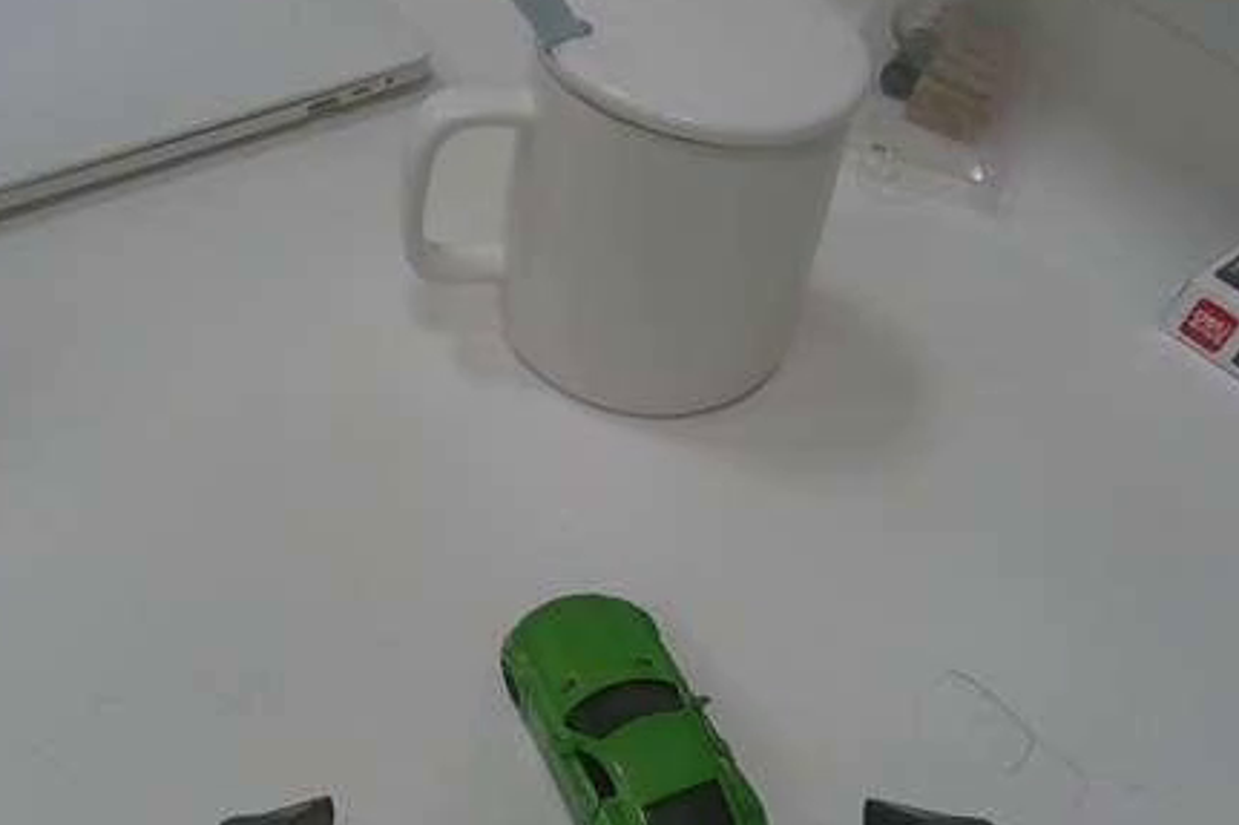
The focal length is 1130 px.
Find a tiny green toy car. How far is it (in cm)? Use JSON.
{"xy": [630, 786], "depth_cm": 23.5}
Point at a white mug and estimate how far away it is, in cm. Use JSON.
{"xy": [679, 182], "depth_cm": 27.0}
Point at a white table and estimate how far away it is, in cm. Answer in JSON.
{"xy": [76, 501], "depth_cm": 29.3}
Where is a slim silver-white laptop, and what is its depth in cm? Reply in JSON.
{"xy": [15, 10], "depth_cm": 40.2}
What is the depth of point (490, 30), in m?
0.447
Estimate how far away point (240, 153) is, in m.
0.386
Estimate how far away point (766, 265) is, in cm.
29.8
